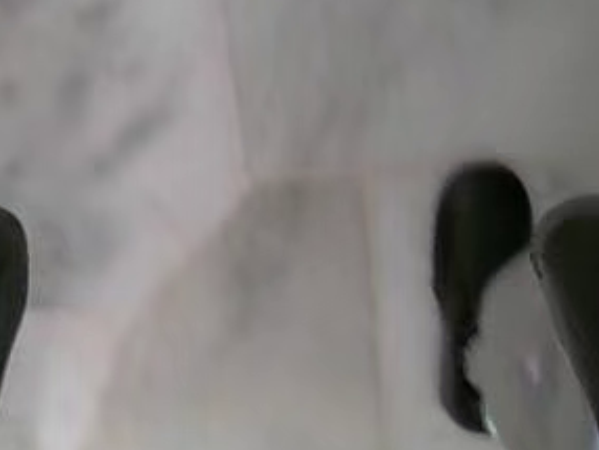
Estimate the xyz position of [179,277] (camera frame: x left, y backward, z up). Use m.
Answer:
(0.090, -0.633, -0.038)

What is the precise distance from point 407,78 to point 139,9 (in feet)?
0.662

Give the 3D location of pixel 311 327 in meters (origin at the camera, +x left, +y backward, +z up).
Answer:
(-0.007, -0.634, -0.074)

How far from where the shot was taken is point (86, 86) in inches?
24.53

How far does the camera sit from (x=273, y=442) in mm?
644

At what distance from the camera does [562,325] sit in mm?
103

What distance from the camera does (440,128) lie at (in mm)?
625

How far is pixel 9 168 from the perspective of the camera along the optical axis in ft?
2.063

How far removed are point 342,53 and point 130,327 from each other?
0.835 ft

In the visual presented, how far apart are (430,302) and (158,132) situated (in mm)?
235

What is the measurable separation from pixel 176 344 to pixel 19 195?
0.162 m

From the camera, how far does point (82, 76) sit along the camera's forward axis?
62.3cm

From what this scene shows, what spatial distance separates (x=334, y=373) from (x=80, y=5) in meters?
0.329

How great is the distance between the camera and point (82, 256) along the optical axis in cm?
63.2

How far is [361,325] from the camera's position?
2.084 feet

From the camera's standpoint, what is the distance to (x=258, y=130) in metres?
0.624

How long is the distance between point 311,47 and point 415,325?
0.216 meters

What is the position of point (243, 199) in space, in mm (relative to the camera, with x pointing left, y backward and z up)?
(42, -627, 19)
